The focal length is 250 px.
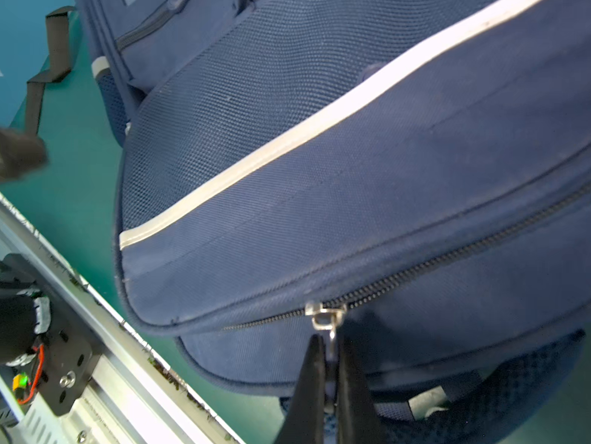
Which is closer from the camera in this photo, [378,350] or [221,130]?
[378,350]

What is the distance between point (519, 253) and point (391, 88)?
0.065 m

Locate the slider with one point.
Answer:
(324, 312)

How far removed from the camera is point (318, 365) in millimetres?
79

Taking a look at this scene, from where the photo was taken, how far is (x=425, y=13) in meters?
0.087

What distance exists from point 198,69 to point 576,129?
17.3 cm

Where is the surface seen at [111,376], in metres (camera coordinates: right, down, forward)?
(-0.176, 0.139, 0.267)

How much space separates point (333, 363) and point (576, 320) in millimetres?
76

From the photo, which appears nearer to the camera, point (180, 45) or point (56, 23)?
point (180, 45)

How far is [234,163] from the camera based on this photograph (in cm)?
12.2

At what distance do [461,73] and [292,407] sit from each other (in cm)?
10.5

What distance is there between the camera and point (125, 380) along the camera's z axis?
0.261m

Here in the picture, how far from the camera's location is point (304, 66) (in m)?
0.111

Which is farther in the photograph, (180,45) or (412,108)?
(180,45)

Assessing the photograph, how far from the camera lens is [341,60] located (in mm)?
100

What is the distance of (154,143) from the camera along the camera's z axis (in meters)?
0.154

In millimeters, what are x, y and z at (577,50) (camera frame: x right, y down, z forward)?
(81, -46, 64)

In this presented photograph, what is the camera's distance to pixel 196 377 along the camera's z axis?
234mm
